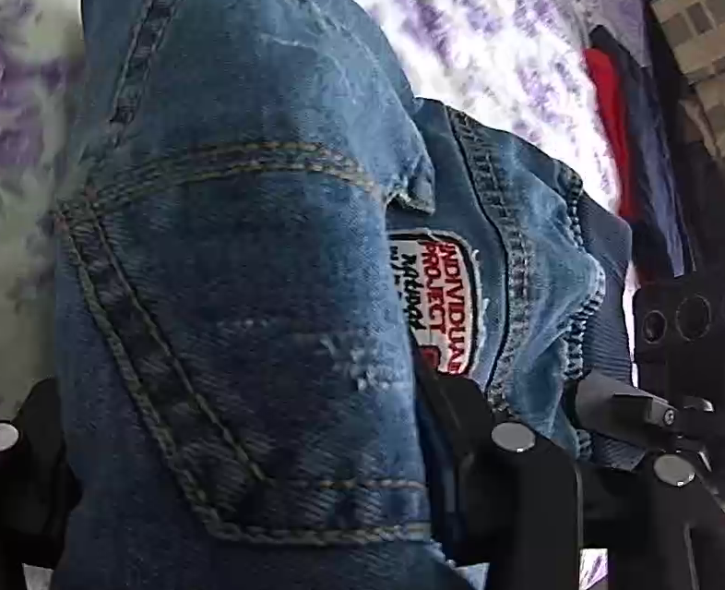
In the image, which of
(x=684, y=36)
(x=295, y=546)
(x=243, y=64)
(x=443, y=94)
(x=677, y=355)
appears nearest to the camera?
(x=295, y=546)

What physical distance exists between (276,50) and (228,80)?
0.011 metres

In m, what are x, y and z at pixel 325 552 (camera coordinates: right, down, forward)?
(-0.003, 0.034, 0.069)

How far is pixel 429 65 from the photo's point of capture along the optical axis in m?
0.311

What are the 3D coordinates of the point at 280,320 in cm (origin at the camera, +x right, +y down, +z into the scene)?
(-1.1, 0.4, 7.8)

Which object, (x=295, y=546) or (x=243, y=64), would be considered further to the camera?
(x=243, y=64)

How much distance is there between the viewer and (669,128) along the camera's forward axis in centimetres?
78.9

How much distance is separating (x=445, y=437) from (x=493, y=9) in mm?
434

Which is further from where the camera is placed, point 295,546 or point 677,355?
point 677,355

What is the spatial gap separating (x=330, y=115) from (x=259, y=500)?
0.205 ft

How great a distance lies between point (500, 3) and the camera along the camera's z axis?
0.440 m

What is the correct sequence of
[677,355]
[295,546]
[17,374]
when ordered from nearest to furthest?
[295,546], [17,374], [677,355]

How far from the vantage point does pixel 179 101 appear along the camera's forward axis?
0.088 metres

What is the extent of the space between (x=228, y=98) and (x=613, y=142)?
1.906 feet

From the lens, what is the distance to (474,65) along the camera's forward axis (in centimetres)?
36.0

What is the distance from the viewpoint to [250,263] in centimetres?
8.0

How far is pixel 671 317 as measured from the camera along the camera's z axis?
27.2cm

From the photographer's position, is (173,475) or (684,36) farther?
(684,36)

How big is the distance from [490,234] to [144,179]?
100 millimetres

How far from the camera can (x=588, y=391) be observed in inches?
6.84

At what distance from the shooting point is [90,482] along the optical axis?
0.072 m

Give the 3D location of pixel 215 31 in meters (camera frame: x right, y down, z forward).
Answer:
(-0.026, -0.047, 0.092)

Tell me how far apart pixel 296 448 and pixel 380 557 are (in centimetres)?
1.9
